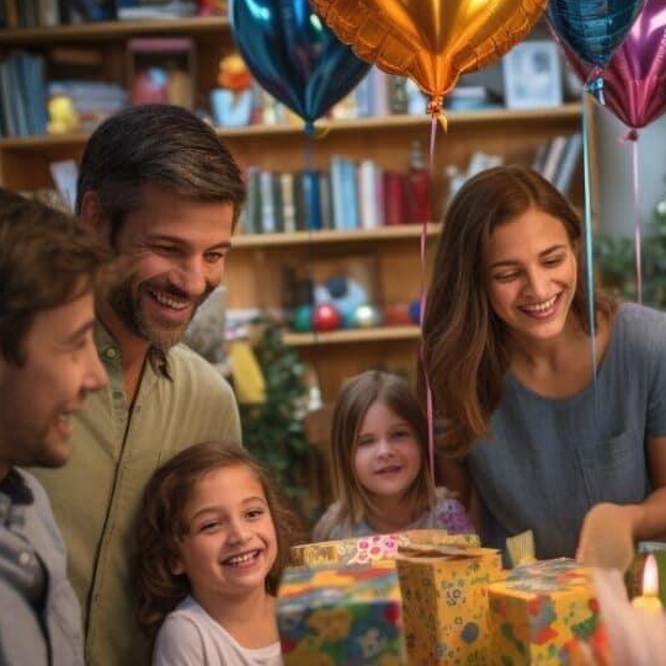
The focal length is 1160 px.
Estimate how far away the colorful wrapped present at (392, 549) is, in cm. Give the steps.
Edges: (290, 559), (476, 537)
Real span: about 26.0 cm
Span in pixels = sqrt((476 - 290)^2 + (559 - 537)^2) = 187 px
Distance = focal length * real span / span in pixels = 1160 * 26.0 / 187 = 161.3 cm
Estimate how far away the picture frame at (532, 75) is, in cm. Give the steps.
Edges: (532, 40), (532, 109)
Real span: about 28.9 cm
Span in pixels = 109 - 40 = 69 px
Distance = focal length * real span / span in pixels = 1160 * 28.9 / 69 = 485.9 cm
